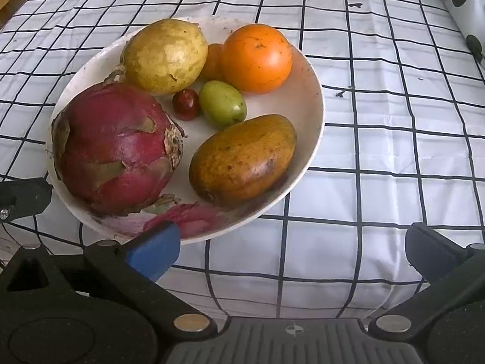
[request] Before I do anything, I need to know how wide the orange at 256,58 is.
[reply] 5.0 centimeters
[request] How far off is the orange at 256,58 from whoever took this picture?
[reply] 22.6 centimeters
